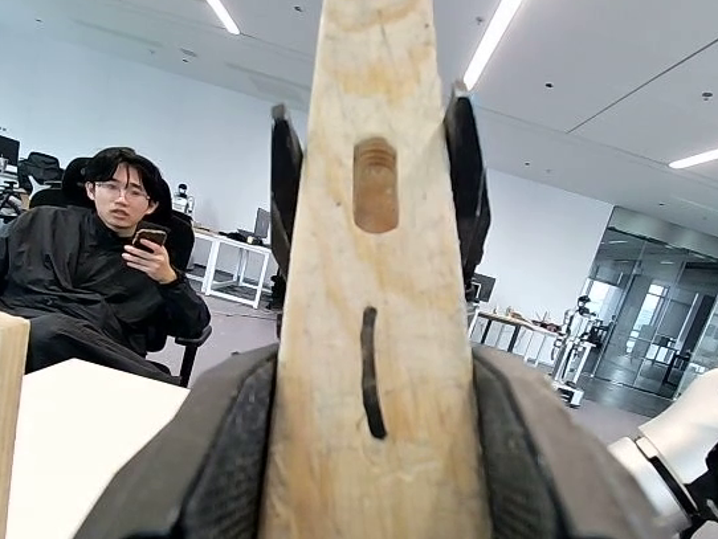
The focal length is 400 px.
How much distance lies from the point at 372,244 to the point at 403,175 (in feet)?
0.064

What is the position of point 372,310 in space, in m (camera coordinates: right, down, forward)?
(0.003, 0.009, 0.084)

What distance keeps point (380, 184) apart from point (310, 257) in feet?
0.088

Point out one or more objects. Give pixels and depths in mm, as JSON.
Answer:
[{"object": "pale wooden bar", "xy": [374, 364], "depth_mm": 80}]

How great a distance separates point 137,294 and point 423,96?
1.188 metres

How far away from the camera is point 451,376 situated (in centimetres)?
7.8

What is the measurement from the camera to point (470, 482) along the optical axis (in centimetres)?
6.9

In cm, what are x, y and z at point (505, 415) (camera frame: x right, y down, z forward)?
(2.5, 2.5, 6.5)

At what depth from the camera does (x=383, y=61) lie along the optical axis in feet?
0.371

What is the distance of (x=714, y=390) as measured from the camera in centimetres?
28.4

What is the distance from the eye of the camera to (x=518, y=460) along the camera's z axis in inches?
2.34

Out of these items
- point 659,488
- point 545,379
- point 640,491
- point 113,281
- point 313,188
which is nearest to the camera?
point 640,491

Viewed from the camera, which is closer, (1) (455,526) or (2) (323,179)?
(1) (455,526)

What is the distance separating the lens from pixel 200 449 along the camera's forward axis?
0.057 m

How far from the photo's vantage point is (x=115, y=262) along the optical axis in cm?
111.4

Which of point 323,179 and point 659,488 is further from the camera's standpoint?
point 659,488

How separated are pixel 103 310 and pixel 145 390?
534 mm

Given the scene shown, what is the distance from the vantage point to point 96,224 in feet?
3.696
